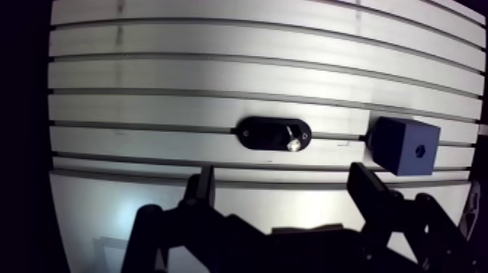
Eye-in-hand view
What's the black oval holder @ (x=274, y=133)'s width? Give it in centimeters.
The real width of the black oval holder @ (x=274, y=133) is roughly 4.4 cm.
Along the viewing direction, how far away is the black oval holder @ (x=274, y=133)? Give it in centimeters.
From the lens, the black oval holder @ (x=274, y=133) is about 37.5 cm away.
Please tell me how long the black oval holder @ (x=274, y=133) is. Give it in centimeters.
In the real world, the longest dimension of the black oval holder @ (x=274, y=133) is about 11.4 cm.
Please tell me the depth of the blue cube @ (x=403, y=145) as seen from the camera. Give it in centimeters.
Seen from the camera, the blue cube @ (x=403, y=145) lies at a depth of 33.1 cm.
